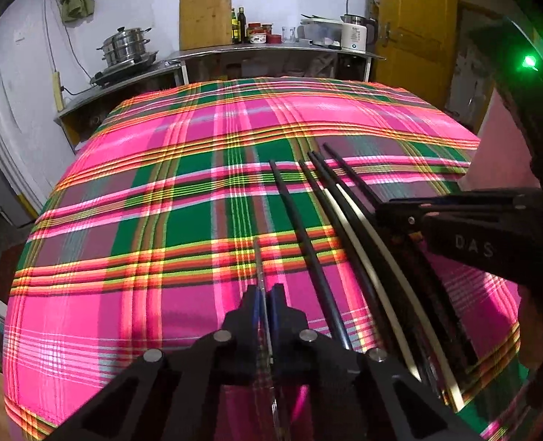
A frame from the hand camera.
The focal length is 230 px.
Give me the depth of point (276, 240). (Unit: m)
0.148
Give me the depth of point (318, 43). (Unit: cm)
104.0
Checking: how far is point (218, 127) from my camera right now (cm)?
24.9
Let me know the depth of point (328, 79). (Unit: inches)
17.2
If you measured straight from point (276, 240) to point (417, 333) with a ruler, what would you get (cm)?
10.9
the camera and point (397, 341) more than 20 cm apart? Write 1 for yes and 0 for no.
0
